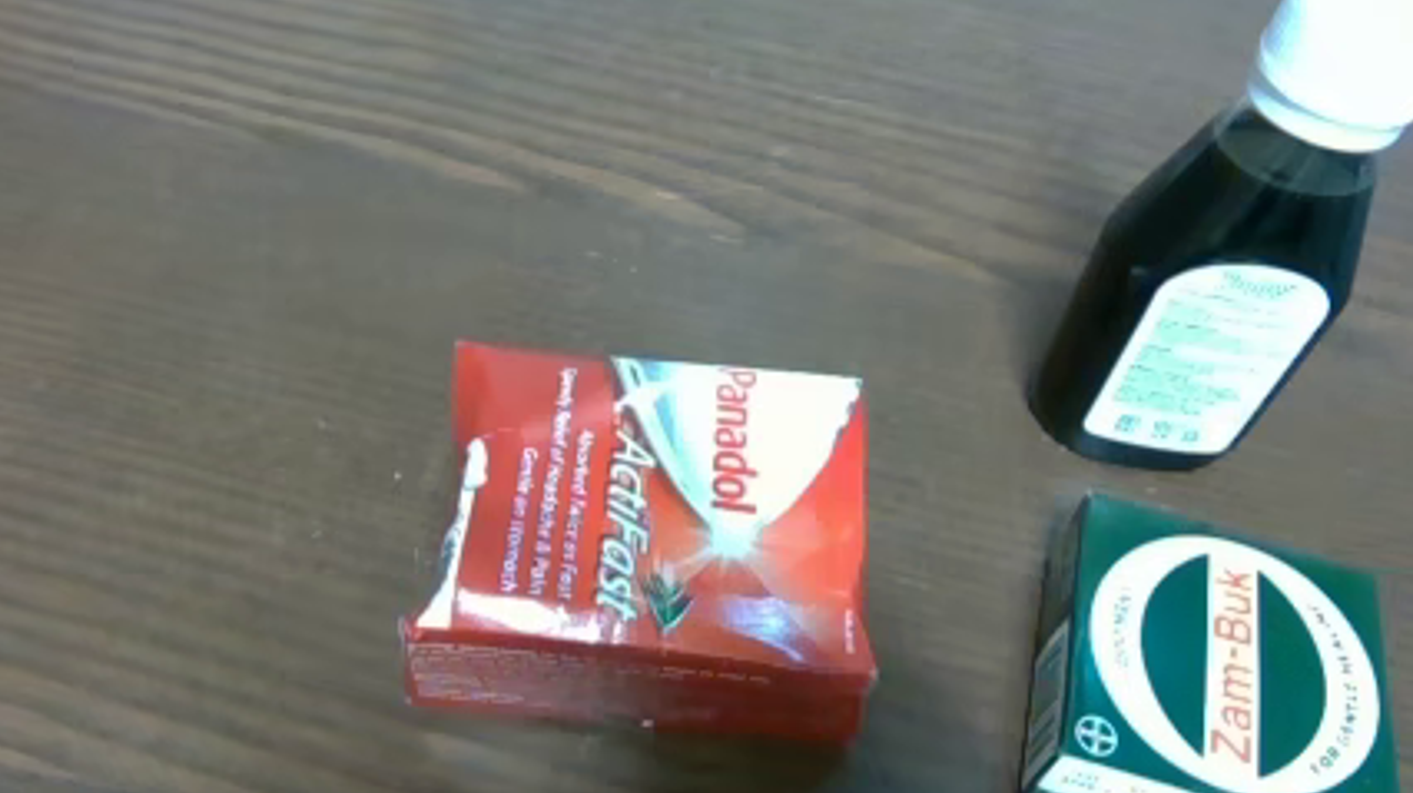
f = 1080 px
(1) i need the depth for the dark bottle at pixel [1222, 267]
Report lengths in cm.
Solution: 21 cm
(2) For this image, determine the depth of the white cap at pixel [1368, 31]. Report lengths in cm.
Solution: 18 cm
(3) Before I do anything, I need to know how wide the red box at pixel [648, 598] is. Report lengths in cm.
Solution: 8 cm
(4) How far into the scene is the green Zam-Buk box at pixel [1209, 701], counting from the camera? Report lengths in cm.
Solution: 20 cm
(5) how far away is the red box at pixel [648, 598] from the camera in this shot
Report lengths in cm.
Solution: 19 cm
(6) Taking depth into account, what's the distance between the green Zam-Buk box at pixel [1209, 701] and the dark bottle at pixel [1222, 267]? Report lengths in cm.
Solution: 8 cm
